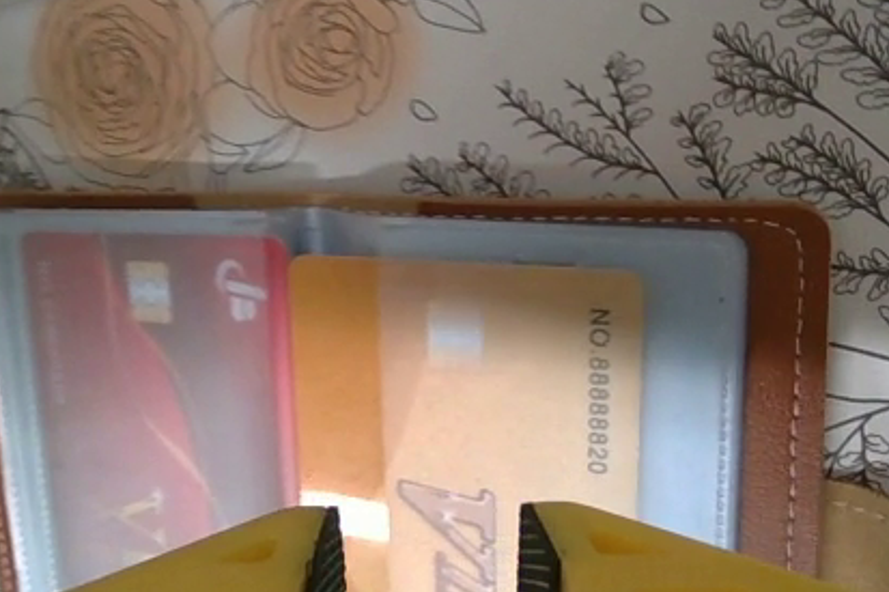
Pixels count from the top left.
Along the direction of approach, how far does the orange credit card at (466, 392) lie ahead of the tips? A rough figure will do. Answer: about 3 cm
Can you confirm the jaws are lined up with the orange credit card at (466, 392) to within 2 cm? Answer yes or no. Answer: yes
